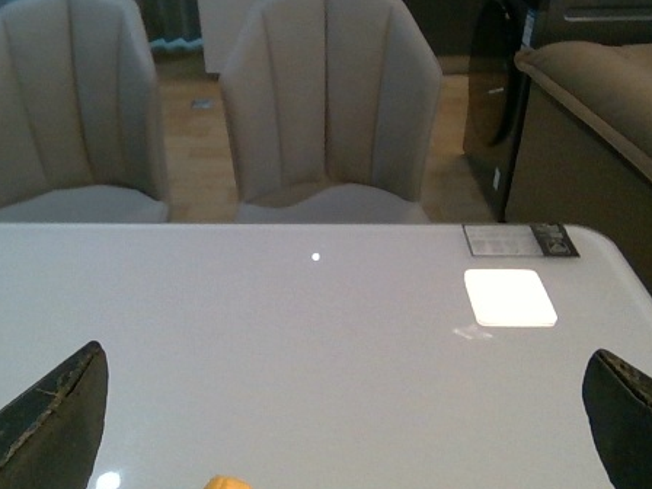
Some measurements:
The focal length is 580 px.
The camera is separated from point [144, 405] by 54 cm.
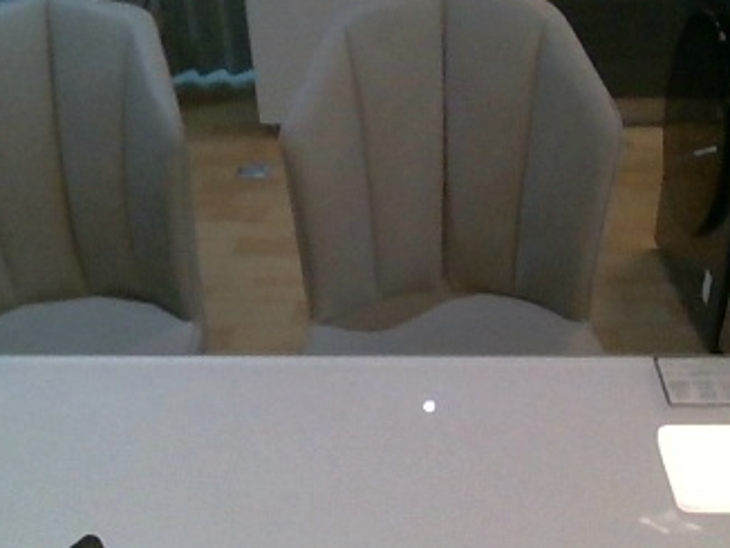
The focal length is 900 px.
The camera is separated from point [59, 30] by 124 cm.
